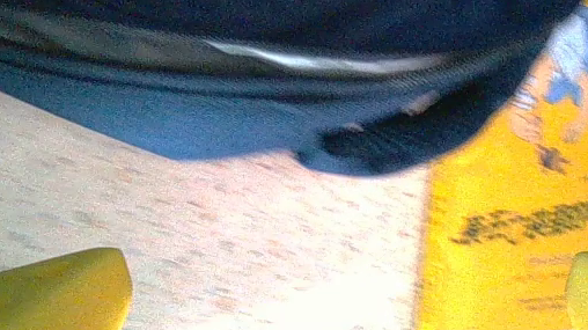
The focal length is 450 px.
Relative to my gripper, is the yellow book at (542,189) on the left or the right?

Right

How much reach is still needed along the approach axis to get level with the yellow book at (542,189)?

~13 cm

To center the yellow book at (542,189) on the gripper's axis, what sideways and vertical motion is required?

11 cm to the right and 8 cm down

